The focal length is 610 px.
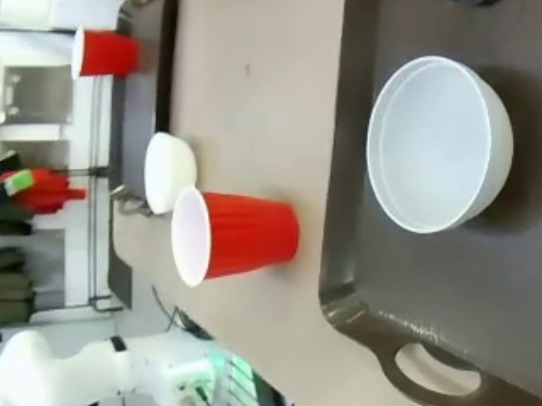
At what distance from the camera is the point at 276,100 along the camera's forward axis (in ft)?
2.190

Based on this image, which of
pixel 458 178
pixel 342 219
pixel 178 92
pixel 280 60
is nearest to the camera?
pixel 458 178

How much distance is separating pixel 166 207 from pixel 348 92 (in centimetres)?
41.7

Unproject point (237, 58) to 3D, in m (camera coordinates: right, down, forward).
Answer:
(-0.042, -0.181, 0.753)

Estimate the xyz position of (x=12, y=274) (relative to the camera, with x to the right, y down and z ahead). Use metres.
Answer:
(-1.854, 0.467, 4.124)

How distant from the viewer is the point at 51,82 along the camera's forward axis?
13.633 feet

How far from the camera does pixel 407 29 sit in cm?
47.4

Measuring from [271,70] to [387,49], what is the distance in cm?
20.5

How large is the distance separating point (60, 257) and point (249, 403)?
376.4 cm

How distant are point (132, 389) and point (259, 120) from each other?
658 mm

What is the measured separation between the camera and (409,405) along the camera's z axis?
1.557ft

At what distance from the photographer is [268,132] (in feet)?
2.244

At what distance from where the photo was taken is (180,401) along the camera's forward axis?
3.775 feet

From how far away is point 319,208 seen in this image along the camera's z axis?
0.595m

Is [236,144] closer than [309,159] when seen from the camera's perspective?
No

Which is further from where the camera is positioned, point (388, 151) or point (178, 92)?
point (178, 92)

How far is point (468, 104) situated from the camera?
15.86 inches

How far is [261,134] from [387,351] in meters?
0.317

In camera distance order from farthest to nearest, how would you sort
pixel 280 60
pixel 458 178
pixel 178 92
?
1. pixel 178 92
2. pixel 280 60
3. pixel 458 178

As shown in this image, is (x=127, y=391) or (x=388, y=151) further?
(x=127, y=391)

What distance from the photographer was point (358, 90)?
1.686 feet

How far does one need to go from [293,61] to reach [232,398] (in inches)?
27.59

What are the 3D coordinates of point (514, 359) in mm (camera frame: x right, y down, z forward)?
(162, 102, 378)
